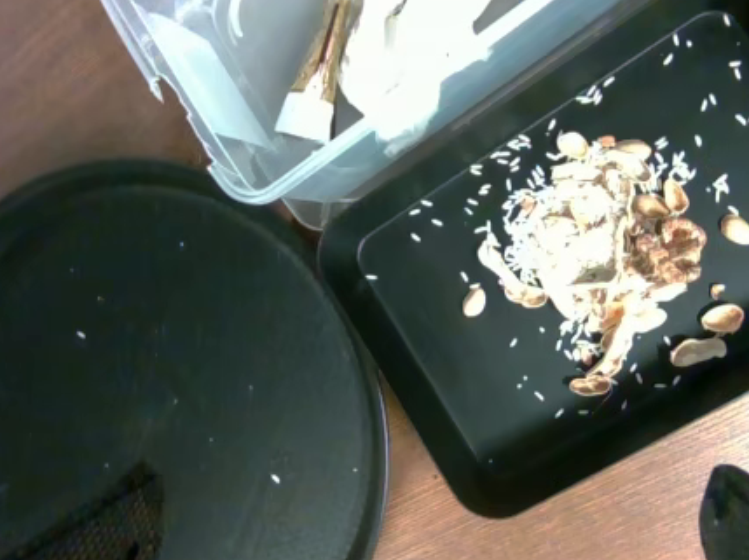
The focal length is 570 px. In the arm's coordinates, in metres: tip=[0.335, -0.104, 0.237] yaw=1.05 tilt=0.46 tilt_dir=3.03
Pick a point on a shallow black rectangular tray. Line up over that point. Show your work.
Shallow black rectangular tray: pixel (517, 443)
Going straight down, the gripper lands at: (512, 343)
Gap right in the image ≈ 0.003 m
Gap up in the image ≈ -0.059 m
Image right, in the arm's axes = (cos(yaw), sin(yaw)) = (cos(1.05), sin(1.05)) = (0.498, 0.867)
Image up, in the arm's axes = (-sin(yaw), cos(yaw)) = (-0.867, 0.498)
Move = gap right × image right + gap up × image up = 0.003 × (0.498, 0.867) + (-0.059) × (-0.867, 0.498) = (0.053, -0.027) m
Target = tip + move = (0.335, -0.104) + (0.053, -0.027) = (0.388, -0.131) m
Length of the move = √(0.053² + (-0.027)²) = 0.059 m
Lined up to begin with (within 0.02 m)? 0.059 ≥ 0.02, so no
